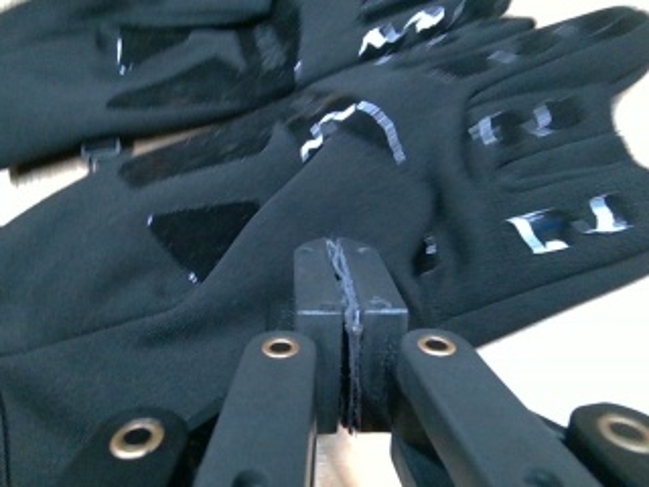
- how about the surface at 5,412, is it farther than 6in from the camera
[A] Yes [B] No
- B
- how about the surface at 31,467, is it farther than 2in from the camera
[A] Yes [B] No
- A
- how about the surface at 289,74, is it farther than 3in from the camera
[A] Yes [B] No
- A
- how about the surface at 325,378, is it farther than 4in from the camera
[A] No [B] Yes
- A
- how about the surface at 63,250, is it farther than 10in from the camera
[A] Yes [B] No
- B
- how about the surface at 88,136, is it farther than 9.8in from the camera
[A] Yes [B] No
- B
